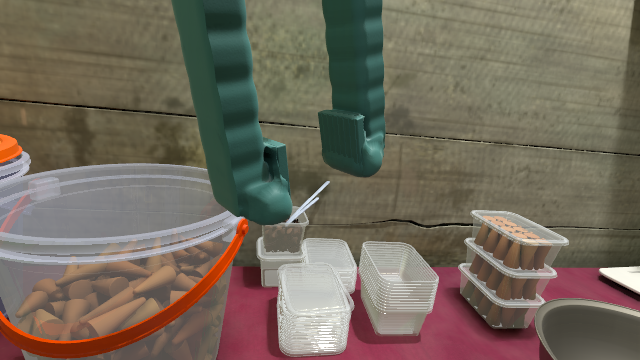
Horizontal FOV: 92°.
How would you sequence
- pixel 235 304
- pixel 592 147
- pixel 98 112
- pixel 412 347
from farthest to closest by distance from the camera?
1. pixel 592 147
2. pixel 98 112
3. pixel 235 304
4. pixel 412 347

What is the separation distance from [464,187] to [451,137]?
0.326ft

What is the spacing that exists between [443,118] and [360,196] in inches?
7.59

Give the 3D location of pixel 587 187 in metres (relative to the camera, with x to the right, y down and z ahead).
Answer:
(0.529, 0.015, 0.614)

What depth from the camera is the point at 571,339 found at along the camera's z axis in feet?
1.08

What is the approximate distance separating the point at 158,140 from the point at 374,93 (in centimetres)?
37.8

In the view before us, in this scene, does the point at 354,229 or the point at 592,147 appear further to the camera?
the point at 592,147

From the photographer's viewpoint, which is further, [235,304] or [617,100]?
[617,100]

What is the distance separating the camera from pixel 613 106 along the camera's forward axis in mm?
574

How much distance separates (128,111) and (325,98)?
0.29 metres

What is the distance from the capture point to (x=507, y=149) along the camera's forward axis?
1.840ft

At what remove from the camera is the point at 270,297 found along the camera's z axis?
432 mm

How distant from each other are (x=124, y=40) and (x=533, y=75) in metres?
0.64

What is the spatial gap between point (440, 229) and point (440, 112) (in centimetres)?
21.7

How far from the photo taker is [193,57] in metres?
0.14

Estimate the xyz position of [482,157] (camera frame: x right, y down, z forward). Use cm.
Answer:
(29.2, -4.0, 55.7)

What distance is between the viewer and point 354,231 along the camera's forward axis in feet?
1.82

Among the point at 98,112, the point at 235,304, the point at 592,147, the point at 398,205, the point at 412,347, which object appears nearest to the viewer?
the point at 412,347

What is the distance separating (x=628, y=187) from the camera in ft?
2.07

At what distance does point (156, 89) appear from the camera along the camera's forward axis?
44.3 cm

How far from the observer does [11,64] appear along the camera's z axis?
0.41 metres

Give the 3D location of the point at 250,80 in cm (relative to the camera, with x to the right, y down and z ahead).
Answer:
(-3.2, -4.6, 14.2)

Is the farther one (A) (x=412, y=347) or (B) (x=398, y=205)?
(B) (x=398, y=205)
